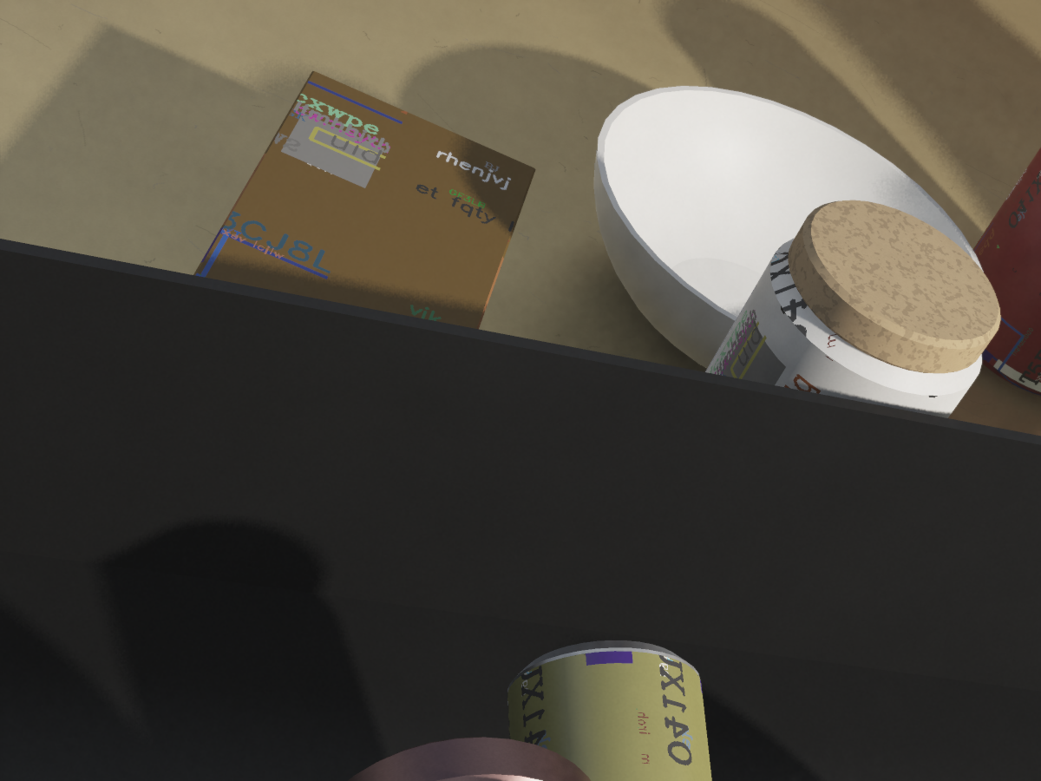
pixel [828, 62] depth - 104.1 cm
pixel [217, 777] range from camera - 56.0 cm
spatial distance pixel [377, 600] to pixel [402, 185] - 16.1 cm
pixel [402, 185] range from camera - 70.7 cm
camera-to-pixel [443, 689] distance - 61.6 cm
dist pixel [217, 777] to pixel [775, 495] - 19.7 cm
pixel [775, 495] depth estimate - 62.4 cm
